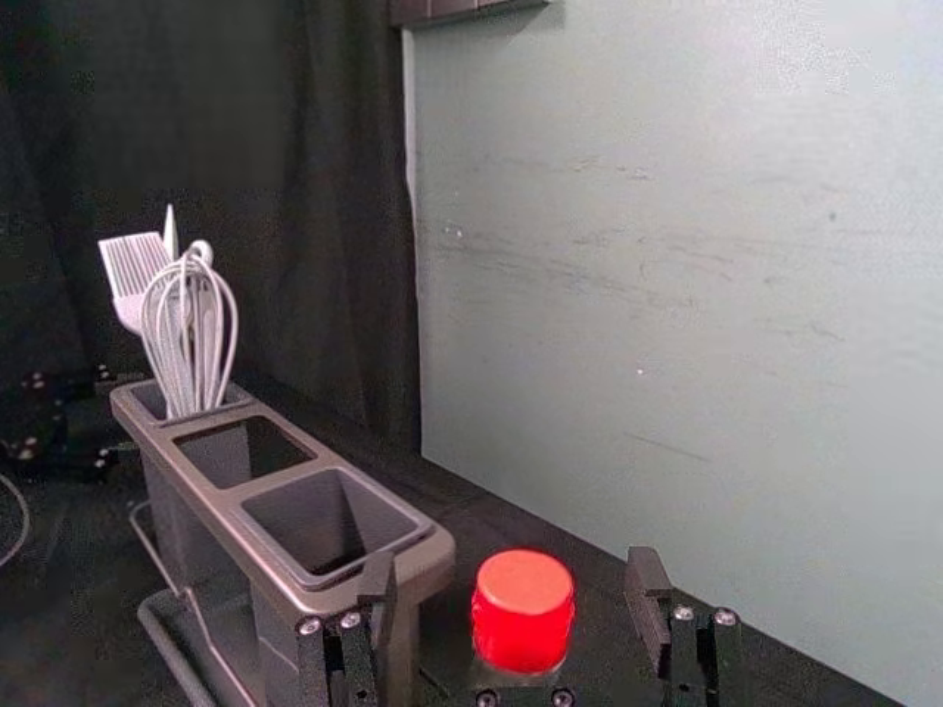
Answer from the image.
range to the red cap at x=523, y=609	17.1 centimeters
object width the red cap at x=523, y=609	3.3 centimeters
